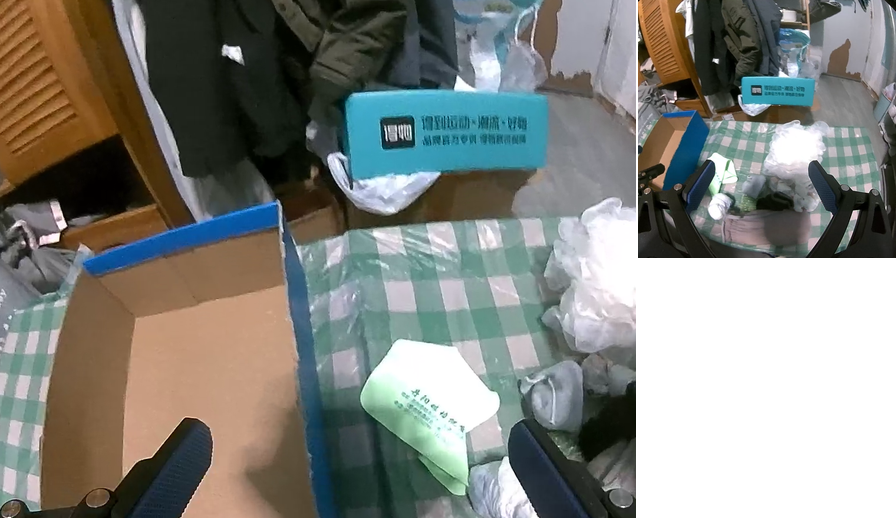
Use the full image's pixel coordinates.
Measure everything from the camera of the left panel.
Question: How much distance separates the camera from the white rolled sock at x=502, y=491?
Answer: 18.1 centimetres

Question: Does the grey sock at x=557, y=390 sit beyond the 10 centimetres mark from the camera? (Y/N)
Answer: Y

Question: The teal box at x=446, y=133 — depth?
Answer: 51.2 centimetres

Question: Which of pixel x=414, y=293 and the folded green cloth at x=429, y=397 is at the greater distance from the camera?
Answer: Pixel x=414, y=293

Question: Is it the case that pixel x=330, y=417 is closer to the camera than pixel x=408, y=255? (Y/N)
Answer: Y

